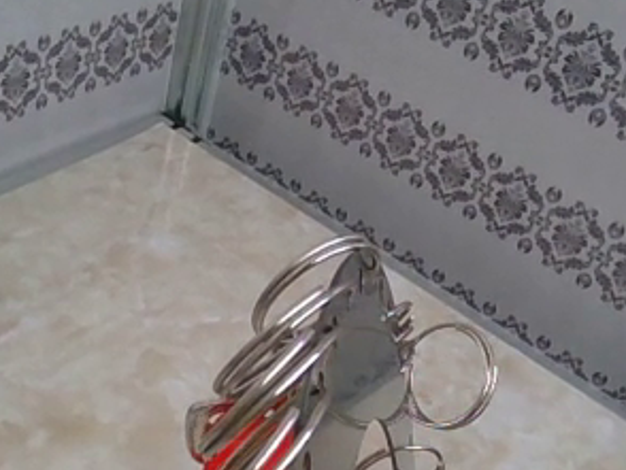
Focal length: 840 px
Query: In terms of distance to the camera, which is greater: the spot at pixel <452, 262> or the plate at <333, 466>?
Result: spot at pixel <452, 262>
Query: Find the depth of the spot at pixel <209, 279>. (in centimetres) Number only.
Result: 69.2
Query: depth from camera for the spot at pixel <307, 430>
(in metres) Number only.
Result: 0.086
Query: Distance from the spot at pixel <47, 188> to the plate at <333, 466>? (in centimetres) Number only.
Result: 68.3
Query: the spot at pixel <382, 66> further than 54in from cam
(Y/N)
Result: N
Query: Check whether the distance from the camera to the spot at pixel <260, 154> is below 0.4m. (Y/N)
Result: N
